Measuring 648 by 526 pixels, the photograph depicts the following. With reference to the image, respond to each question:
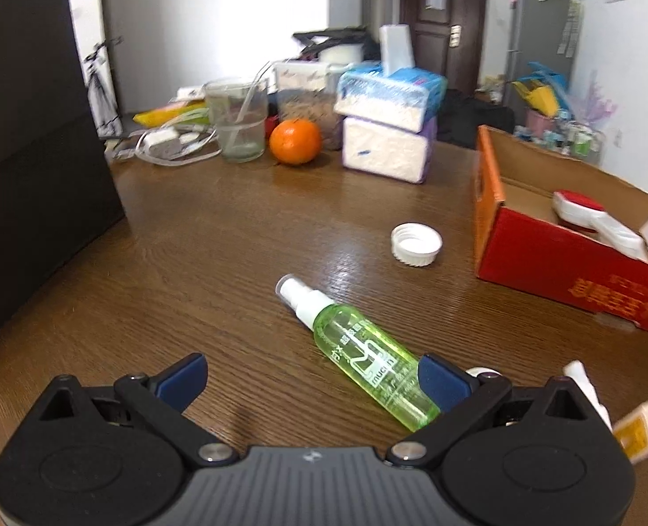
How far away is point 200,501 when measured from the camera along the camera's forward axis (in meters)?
0.042

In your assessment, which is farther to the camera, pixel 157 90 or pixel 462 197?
pixel 157 90

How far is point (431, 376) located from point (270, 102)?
1.485 feet

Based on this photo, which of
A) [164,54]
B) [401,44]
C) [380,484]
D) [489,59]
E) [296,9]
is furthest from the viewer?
[489,59]

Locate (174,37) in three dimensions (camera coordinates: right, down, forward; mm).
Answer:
(-1493, -2325, 2551)

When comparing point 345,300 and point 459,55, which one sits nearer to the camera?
point 345,300

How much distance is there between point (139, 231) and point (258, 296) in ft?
0.538

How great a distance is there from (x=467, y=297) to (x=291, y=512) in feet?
0.755

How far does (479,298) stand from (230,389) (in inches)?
7.60

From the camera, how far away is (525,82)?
6.388 ft

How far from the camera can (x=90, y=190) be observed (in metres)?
0.268

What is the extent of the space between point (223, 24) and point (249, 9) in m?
0.309

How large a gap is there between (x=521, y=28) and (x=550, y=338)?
9.556 feet

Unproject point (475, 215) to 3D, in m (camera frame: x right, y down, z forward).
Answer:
(0.158, -0.051, 0.320)

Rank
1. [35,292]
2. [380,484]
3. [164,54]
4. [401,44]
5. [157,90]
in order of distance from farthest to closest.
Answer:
[157,90] > [164,54] > [401,44] > [35,292] > [380,484]

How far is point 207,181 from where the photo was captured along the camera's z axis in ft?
1.237

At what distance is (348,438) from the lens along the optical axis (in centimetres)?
15.9

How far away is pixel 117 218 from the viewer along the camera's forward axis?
1.019ft

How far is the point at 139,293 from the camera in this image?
23.5cm

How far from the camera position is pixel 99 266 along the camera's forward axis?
0.258 meters

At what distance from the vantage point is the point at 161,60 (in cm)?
278.2

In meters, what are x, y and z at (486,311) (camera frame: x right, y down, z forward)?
(0.124, 0.036, 0.229)

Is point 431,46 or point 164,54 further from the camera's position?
point 431,46
